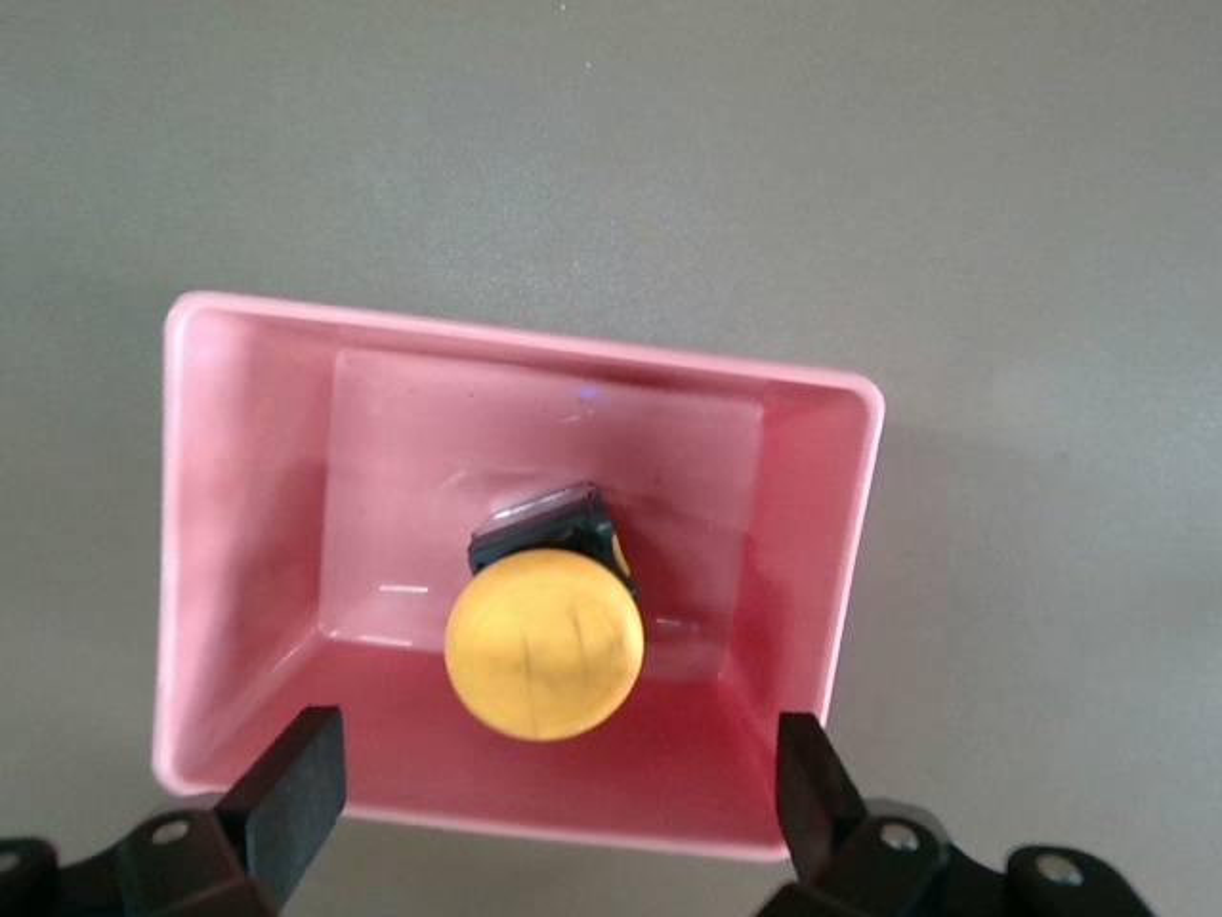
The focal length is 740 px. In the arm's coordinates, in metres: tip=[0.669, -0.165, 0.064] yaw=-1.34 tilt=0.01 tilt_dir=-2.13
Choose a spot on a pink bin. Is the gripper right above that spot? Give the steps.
Pink bin: at (346, 440)
Spot straight below the gripper: (576, 629)
Error right in the picture ≈ -0.066 m
Error up in the picture ≈ 0.060 m
Picture right, in the arm's axes = (cos(yaw), sin(yaw)) = (cos(-1.34), sin(-1.34)) = (0.229, -0.973)
Picture up, in the arm's axes = (-sin(yaw), cos(yaw)) = (0.973, 0.229)
Move = error right · picture right + error up · picture up = -0.066 · (0.229, -0.973) + 0.060 · (0.973, 0.229) = (0.043, 0.078) m
Goal = tip + move = (0.669, -0.165) + (0.043, 0.078) = (0.712, -0.087) m
Distance to move = √(0.043² + 0.078²) = 0.089 m
Lined up (within 0.02 m)? 0.089 ≥ 0.02, so no
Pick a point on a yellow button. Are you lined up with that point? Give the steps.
Yellow button: at (545, 635)
Spot straight below the gripper: (576, 629)
Error right in the picture ≈ -0.003 m
Error up in the picture ≈ 0.028 m
Picture right, in the arm's axes = (cos(yaw), sin(yaw)) = (cos(-1.34), sin(-1.34)) = (0.229, -0.973)
Picture up, in the arm's axes = (-sin(yaw), cos(yaw)) = (0.973, 0.229)
Move = error right · picture right + error up · picture up = -0.003 · (0.229, -0.973) + 0.028 · (0.973, 0.229) = (0.027, 0.009) m
Goal = tip + move = (0.669, -0.165) + (0.027, 0.009) = (0.696, -0.156) m
Distance to move = √(0.027² + 0.009²) = 0.028 m
Lined up (within 0.02 m)? 0.028 ≥ 0.02, so no
